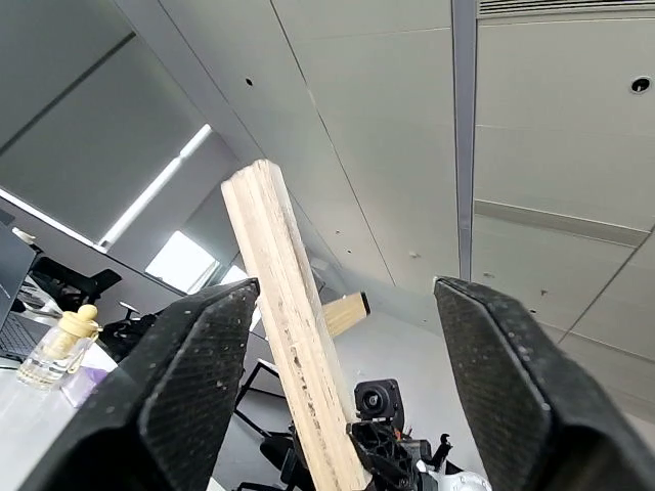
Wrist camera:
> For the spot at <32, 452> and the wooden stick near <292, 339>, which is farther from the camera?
The spot at <32, 452>.
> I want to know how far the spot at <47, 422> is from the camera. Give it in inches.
About 21.7 inches.
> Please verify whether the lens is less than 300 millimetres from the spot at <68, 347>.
No.
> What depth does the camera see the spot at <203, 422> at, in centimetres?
About 6.6 centimetres.
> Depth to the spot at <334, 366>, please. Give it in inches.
About 7.6 inches.
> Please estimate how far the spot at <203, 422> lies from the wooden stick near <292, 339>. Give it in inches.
About 4.7 inches.
